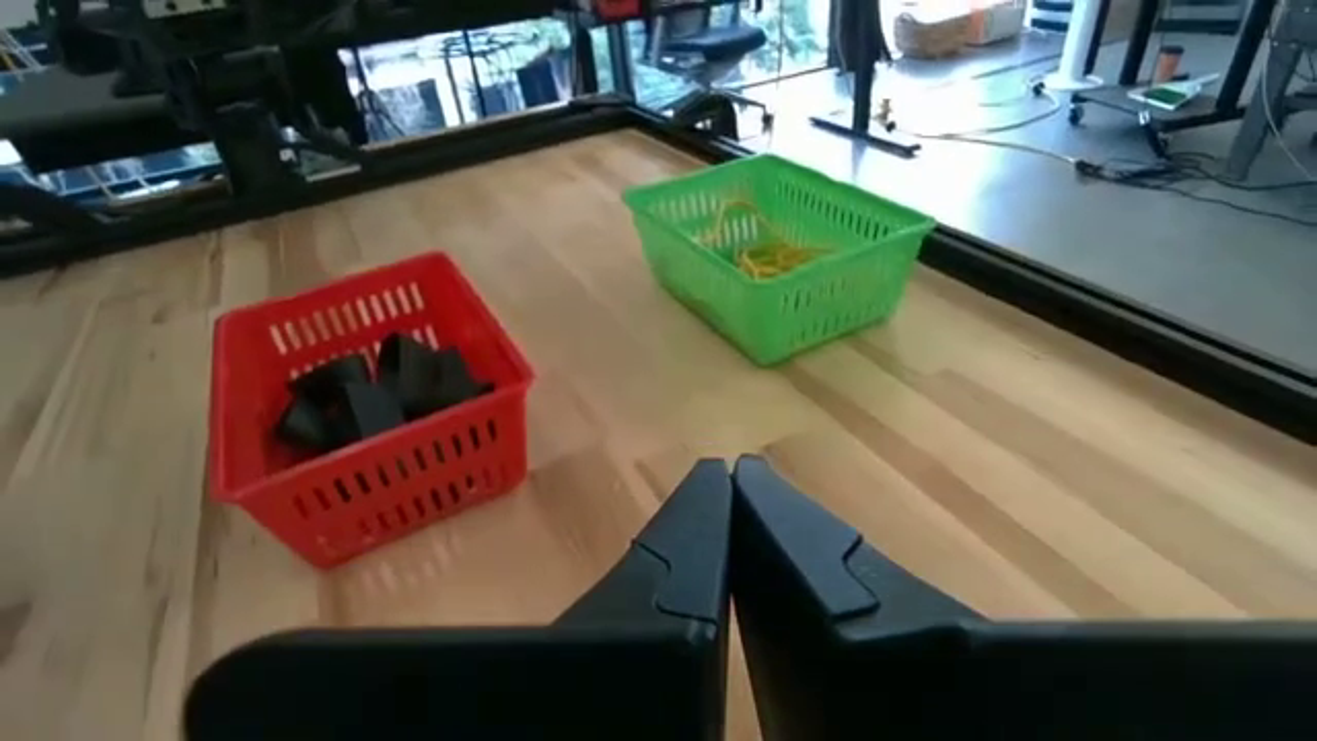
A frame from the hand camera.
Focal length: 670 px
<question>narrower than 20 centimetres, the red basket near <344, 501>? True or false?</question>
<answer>True.</answer>
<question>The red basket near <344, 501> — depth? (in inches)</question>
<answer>Its depth is about 9.5 inches.</answer>
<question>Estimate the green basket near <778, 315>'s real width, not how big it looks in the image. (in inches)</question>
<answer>Around 6.4 inches, I'd say.</answer>
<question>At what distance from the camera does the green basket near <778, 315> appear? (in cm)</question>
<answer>31.7 centimetres, roughly.</answer>
